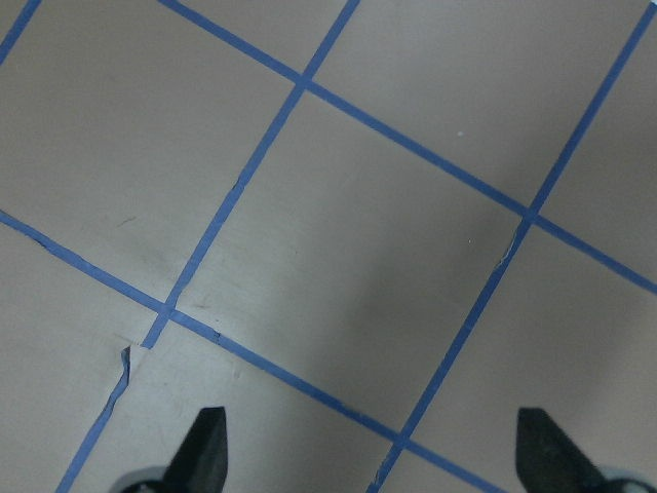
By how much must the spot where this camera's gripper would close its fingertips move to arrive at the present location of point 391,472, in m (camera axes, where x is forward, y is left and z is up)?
(0.293, -0.045, -0.156)

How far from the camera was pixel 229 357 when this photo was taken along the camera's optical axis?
0.446 m

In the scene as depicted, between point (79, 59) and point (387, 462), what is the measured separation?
471 millimetres

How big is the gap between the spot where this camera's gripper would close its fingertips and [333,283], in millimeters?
286

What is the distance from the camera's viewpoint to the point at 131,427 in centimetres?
44.7

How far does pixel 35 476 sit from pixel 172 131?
0.349 meters

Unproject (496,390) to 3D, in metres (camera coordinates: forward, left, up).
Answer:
(0.452, -0.157, -0.135)

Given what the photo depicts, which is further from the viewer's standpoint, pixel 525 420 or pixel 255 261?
pixel 255 261

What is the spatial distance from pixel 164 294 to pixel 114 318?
52 millimetres

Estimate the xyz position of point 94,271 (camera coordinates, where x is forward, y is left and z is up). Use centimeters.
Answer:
(44.0, 21.8, -2.1)

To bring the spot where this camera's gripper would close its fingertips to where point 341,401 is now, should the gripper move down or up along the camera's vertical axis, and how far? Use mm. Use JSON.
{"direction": "down", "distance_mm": 87}

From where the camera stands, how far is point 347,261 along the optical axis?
1.457 feet

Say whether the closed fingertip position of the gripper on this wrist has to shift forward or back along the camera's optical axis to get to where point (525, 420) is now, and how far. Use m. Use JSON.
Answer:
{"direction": "back", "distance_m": 0.022}

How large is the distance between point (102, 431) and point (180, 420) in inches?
2.91

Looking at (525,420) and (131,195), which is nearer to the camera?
(525,420)

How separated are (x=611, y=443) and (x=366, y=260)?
0.970 ft

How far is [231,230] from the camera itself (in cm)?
44.1

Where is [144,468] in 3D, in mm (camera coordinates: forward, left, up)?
(448, 176, -208)

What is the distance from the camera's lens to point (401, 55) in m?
0.439

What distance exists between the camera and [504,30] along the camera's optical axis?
1.446 feet

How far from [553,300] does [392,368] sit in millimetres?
165

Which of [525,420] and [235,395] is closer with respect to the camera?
[525,420]

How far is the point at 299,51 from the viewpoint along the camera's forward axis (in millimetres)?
439

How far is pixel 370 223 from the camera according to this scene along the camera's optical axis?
44.3 cm

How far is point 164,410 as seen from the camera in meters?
0.447
